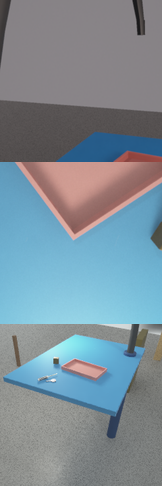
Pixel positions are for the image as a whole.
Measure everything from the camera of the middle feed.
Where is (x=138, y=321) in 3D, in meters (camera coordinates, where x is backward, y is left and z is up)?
(-0.517, -0.082, -0.114)

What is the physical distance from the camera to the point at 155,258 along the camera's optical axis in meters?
0.477

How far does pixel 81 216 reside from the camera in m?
0.434

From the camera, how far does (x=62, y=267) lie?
1.520 feet

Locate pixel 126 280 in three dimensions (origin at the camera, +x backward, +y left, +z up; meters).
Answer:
(-0.485, -0.061, -0.051)

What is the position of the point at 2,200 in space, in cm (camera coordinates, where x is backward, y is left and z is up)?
(-41.4, 9.4, 5.2)

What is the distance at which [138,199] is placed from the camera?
440 millimetres

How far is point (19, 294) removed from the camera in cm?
47.1

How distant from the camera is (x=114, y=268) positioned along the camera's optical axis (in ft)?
1.559

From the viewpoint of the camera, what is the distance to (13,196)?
414mm

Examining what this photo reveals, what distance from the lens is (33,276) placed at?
1.519ft

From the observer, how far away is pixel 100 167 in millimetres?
413
